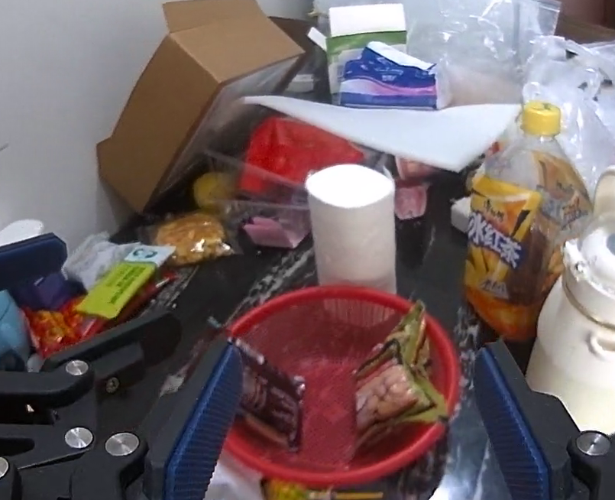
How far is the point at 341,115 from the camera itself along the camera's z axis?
51.6 centimetres

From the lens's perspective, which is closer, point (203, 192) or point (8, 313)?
point (8, 313)

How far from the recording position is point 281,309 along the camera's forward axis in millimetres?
383

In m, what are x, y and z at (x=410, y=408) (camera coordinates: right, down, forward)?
(0.062, 0.100, 0.277)

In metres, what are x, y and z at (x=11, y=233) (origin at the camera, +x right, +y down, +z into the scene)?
(-0.325, -0.013, 0.440)

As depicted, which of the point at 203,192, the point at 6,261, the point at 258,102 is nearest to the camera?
the point at 6,261

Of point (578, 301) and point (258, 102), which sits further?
point (258, 102)

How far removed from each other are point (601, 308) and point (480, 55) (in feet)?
1.598

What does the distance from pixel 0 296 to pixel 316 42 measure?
55.3 cm

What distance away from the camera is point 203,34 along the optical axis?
0.489 meters

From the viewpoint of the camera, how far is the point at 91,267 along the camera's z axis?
49.1 centimetres

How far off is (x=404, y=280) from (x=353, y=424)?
0.576 feet

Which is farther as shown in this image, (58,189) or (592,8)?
(592,8)

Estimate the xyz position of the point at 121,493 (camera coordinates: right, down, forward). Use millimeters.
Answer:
(-31, 40, 66)

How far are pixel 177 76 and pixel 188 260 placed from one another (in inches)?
8.04

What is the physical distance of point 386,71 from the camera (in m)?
0.590

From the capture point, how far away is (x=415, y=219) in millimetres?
551

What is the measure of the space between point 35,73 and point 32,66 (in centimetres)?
1.0

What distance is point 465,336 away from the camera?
39.4 centimetres

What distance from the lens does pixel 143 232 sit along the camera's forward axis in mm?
569

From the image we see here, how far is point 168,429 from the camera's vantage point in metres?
0.083

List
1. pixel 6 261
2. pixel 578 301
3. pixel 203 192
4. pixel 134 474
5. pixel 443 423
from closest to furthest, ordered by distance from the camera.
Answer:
pixel 134 474 < pixel 6 261 < pixel 578 301 < pixel 443 423 < pixel 203 192

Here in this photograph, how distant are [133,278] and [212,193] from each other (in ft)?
0.533
